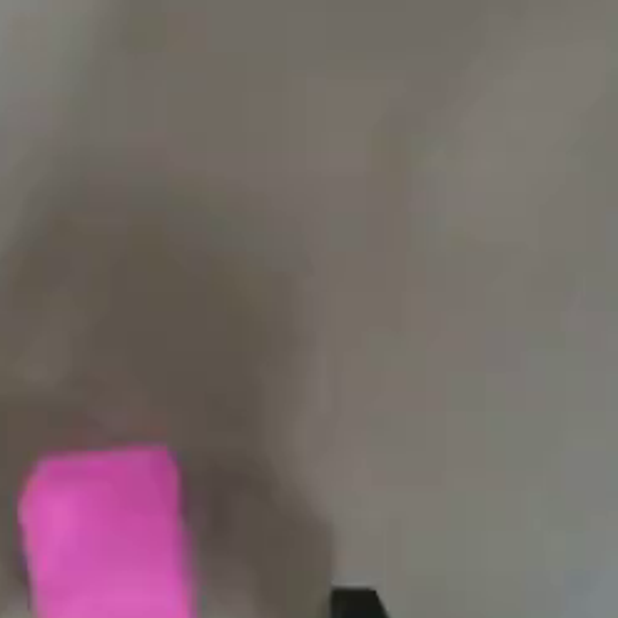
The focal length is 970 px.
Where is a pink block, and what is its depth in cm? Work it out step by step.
Pixel: (108, 564)
Endpoints: (28, 576), (188, 554)
Size in pixels = sqrt((188 - 28)^2 + (576 - 554)^2) = 162 px
Real size: about 2.4 cm
Depth = focal length * real size / size in pixels = 970 * 2.4 / 162 = 14.4 cm
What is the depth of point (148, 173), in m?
0.14
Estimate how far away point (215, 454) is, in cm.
15.0
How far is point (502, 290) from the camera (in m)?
0.14
